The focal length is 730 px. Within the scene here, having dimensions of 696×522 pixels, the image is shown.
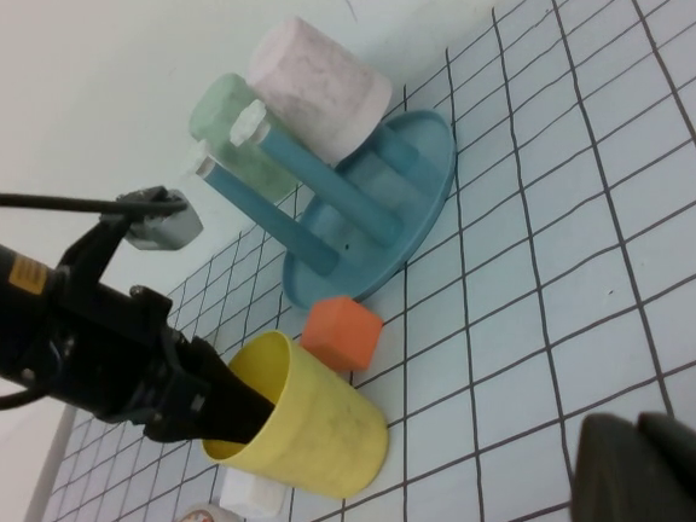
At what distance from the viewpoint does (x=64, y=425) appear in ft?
2.55

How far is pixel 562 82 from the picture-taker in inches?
16.62

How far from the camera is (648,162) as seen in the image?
34.2cm

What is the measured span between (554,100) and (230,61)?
0.26 meters

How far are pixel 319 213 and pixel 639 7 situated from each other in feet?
0.85

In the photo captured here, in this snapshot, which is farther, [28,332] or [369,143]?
[369,143]

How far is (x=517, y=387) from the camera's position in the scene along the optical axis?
329 mm

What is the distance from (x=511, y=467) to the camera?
1.016ft

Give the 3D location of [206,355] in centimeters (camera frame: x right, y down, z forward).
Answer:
(-7.0, 4.7, 35.9)

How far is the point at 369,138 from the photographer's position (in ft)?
1.59

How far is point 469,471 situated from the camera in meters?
0.33

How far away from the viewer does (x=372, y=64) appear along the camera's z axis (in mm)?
563

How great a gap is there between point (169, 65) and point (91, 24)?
6.3 centimetres

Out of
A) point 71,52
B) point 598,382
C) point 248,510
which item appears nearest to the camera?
point 598,382

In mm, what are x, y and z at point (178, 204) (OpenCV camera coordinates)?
(-85, -28, 362)

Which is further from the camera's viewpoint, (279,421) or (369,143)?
(369,143)

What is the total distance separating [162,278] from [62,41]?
255 mm

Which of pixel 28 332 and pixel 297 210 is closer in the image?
pixel 28 332

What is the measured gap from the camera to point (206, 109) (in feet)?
1.55

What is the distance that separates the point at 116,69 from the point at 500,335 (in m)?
0.39

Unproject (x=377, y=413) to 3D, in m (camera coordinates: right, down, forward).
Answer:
(0.015, 0.080, 0.382)

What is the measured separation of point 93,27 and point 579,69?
35.5cm

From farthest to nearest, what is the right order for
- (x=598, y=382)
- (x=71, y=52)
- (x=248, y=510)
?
(x=71, y=52)
(x=248, y=510)
(x=598, y=382)
